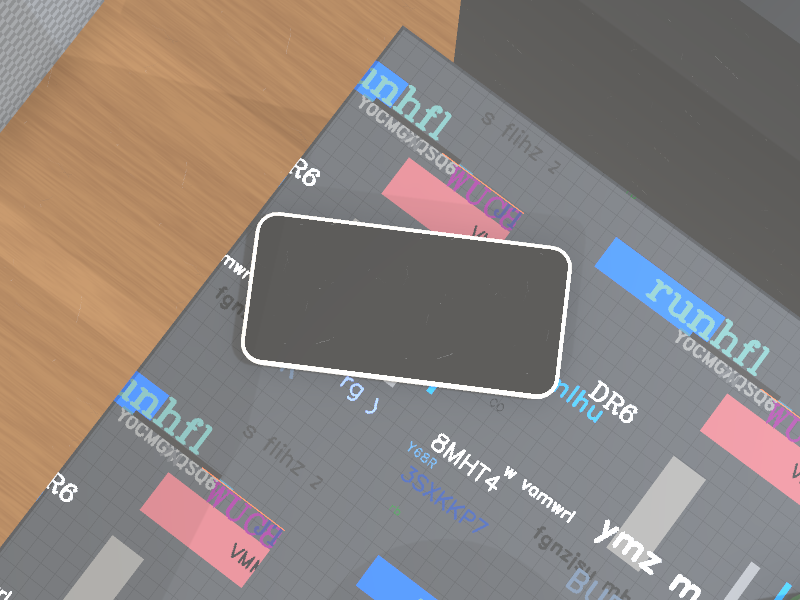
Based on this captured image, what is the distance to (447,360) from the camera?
2.990ft

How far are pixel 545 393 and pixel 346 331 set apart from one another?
0.10 m

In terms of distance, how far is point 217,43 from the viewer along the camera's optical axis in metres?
1.69

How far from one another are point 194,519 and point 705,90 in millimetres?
343

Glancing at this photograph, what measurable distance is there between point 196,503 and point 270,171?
31.15 inches

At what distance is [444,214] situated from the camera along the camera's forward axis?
3.045 ft

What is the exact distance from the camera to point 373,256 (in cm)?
91.7

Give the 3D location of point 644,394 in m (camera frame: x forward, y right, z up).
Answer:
(0.918, 0.121, -0.047)

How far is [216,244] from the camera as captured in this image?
5.463 ft

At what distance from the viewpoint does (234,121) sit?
167.8 cm

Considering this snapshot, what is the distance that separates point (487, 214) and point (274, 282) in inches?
4.42

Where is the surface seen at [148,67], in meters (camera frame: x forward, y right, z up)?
(1.684, -0.229, 0.212)

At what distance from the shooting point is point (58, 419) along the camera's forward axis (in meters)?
1.65

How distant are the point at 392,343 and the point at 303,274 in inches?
2.20

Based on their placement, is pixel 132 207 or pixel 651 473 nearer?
pixel 651 473

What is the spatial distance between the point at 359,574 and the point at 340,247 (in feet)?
0.53

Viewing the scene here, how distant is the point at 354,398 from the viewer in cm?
91.8

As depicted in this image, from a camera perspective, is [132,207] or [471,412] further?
[132,207]

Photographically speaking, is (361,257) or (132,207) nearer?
(361,257)

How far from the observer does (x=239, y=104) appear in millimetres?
1680

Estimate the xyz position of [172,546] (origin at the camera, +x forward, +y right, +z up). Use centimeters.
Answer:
(90.9, -11.2, -12.1)
